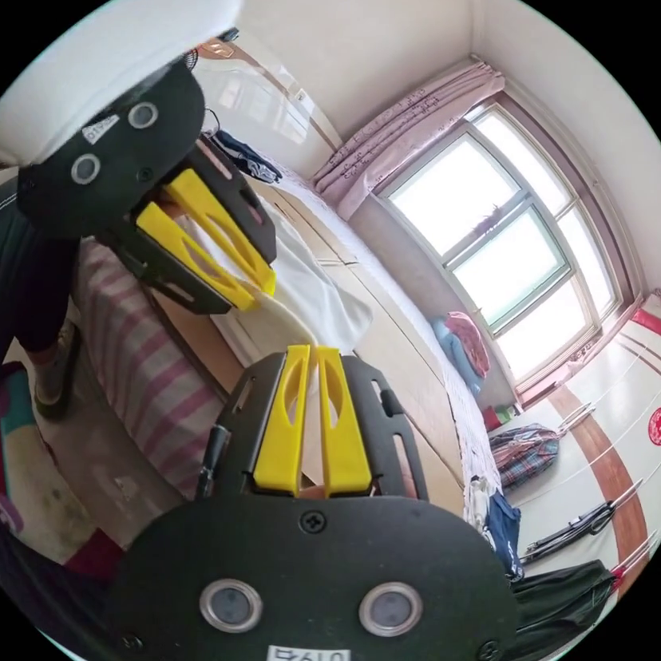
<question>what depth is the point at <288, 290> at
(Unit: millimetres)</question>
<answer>384</answer>
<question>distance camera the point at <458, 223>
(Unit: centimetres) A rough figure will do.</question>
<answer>286</answer>
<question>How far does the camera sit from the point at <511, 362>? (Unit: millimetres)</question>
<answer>3035</answer>
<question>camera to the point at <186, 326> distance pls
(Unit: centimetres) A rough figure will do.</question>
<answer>27</answer>
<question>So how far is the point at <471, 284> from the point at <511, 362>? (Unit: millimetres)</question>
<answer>1485</answer>
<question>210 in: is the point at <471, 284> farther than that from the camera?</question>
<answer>No</answer>
